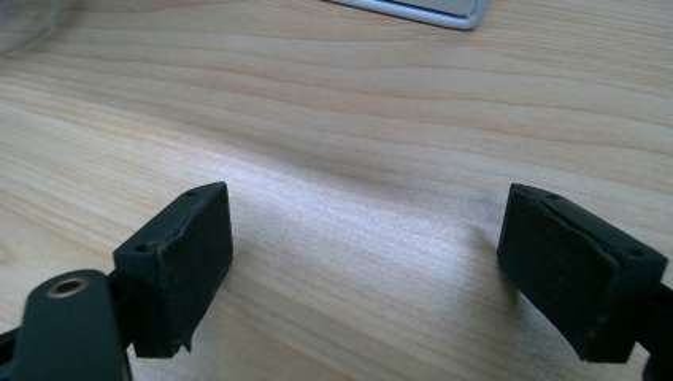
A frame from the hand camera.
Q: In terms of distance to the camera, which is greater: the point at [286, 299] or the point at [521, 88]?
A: The point at [521, 88] is the farther one.
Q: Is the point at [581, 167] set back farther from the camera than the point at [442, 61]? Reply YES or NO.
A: NO
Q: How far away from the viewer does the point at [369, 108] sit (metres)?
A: Its depth is about 0.129 m.
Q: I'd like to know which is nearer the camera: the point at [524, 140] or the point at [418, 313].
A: The point at [418, 313] is the nearer one.
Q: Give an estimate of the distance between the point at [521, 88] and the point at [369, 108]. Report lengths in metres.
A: About 0.060 m apart.
